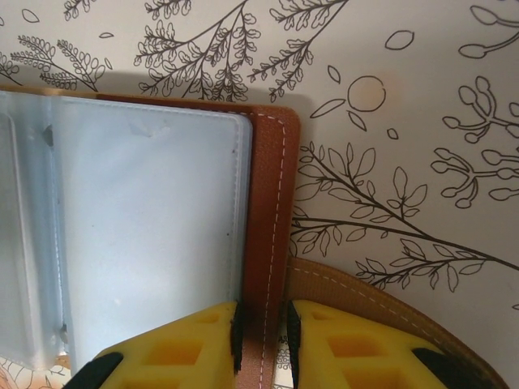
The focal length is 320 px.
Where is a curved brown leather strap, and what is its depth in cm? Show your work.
Location: (365, 301)
Edge pixels: (287, 272), (486, 361)
Span in pixels = √((486 − 287)² + (361 − 272)²) = 218 px
Actual span ≈ 5.6 cm
Distance from the camera = focal length × actual span / span in pixels = 320 × 5.6 / 218 = 8.2 cm
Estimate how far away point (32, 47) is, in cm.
10.2
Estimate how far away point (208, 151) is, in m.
0.082
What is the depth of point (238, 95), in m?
0.087
